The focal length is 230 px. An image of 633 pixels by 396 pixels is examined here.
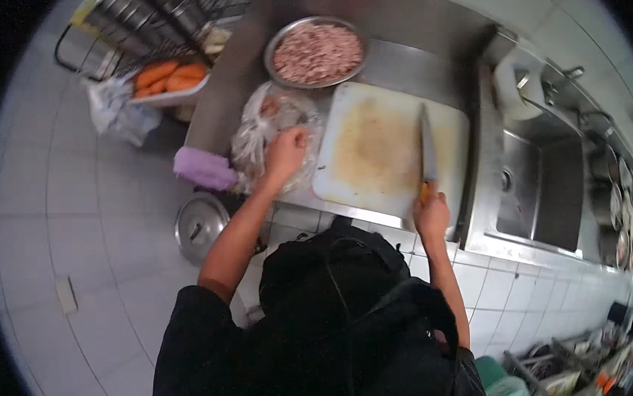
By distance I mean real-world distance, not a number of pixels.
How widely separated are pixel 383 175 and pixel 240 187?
0.41 meters

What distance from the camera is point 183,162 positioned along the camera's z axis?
0.41m

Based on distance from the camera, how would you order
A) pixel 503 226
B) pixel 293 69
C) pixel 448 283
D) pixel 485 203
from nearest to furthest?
pixel 448 283, pixel 485 203, pixel 293 69, pixel 503 226

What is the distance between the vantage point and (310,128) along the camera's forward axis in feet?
1.94

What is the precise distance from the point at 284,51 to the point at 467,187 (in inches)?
25.33

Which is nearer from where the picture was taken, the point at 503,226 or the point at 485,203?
the point at 485,203

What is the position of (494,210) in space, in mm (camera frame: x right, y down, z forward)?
(463, 22, 453)

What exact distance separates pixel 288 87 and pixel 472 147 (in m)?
0.53

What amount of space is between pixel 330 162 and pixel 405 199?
0.704ft

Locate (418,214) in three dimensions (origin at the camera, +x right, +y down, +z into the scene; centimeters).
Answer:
(21.9, 3.3, 45.1)

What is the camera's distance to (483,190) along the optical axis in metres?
0.45

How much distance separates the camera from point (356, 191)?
0.56 meters

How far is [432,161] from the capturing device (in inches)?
20.40

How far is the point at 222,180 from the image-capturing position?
54.4 centimetres

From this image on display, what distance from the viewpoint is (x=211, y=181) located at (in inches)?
20.09

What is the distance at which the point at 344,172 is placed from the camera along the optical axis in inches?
22.62

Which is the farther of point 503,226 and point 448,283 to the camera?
point 503,226

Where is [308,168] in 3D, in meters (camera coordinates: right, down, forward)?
(-0.021, -0.077, 0.587)

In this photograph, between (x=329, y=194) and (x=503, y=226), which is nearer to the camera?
(x=329, y=194)

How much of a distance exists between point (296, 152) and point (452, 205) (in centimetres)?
41.8

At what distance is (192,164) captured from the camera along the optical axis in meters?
0.43

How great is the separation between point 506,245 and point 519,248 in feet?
0.23

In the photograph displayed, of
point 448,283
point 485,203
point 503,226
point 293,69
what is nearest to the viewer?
point 448,283
